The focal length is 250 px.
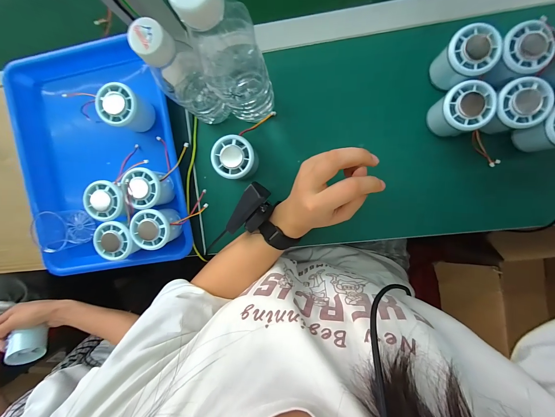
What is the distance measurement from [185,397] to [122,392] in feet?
0.185

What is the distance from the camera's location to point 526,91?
0.291 m

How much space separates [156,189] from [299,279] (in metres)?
0.240

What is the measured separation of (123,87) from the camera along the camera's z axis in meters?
0.333

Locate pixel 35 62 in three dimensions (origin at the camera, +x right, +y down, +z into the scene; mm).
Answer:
(-389, -233, 401)

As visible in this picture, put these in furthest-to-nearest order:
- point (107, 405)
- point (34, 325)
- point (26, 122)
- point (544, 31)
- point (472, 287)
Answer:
point (472, 287), point (34, 325), point (26, 122), point (544, 31), point (107, 405)

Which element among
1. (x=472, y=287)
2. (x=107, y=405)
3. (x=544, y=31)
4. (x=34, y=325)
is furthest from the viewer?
(x=472, y=287)

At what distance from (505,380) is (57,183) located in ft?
2.019

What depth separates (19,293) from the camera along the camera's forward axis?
0.790 metres

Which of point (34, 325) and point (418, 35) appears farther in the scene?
point (34, 325)

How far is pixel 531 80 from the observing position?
0.949 feet

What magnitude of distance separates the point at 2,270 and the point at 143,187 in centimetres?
43.8

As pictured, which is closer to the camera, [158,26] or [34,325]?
[158,26]

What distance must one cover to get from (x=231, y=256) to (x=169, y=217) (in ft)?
0.347

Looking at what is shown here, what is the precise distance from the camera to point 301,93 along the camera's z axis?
1.278ft

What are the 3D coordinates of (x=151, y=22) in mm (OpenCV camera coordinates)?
(-106, -156, 210)

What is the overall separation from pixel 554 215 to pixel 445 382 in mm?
321

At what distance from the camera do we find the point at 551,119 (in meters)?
0.293

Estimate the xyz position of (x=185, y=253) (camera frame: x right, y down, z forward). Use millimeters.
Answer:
(-137, 66, 371)

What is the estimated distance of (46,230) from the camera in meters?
0.388

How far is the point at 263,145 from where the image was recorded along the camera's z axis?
0.385 meters

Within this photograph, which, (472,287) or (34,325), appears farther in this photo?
(472,287)

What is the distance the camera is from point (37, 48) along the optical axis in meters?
0.651
